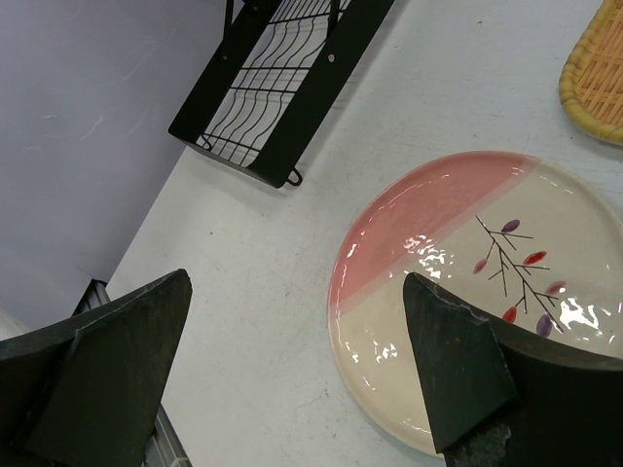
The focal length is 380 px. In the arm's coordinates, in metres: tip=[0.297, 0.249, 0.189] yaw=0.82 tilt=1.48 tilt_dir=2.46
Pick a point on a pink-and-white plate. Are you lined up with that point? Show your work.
Pink-and-white plate: at (511, 233)
Going straight down, the gripper lands at: (460, 367)
Error right in the picture ≈ 0.060 m
Error up in the picture ≈ 0.074 m
Picture right, in the arm's axes = (cos(yaw), sin(yaw)) = (cos(0.82), sin(0.82)) = (0.682, 0.731)
Picture up, in the arm's axes = (-sin(yaw), cos(yaw)) = (-0.731, 0.682)
Move = error right * picture right + error up * picture up = 0.060 * (0.682, 0.731) + 0.074 * (-0.731, 0.682) = (-0.013, 0.094) m
Goal = tip + move = (0.297, 0.249) + (-0.013, 0.094) = (0.284, 0.343) m
Length of the move = sqrt((-0.013)^2 + 0.094^2) = 0.095 m
Lined up (within 0.02 m)? 0.095 >= 0.02, so no
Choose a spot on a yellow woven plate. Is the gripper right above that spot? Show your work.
Yellow woven plate: at (591, 78)
Going straight down, the gripper lands at: (460, 367)
Error right in the picture ≈ 0.137 m
Error up in the picture ≈ 0.166 m
Picture right, in the arm's axes = (cos(yaw), sin(yaw)) = (cos(0.82), sin(0.82)) = (0.682, 0.731)
Picture up, in the arm's axes = (-sin(yaw), cos(yaw)) = (-0.731, 0.682)
Move = error right * picture right + error up * picture up = 0.137 * (0.682, 0.731) + 0.166 * (-0.731, 0.682) = (-0.028, 0.213) m
Goal = tip + move = (0.297, 0.249) + (-0.028, 0.213) = (0.269, 0.462) m
Length of the move = sqrt((-0.028)^2 + 0.213^2) = 0.215 m
Lined up (within 0.02 m)? 0.215 >= 0.02, so no
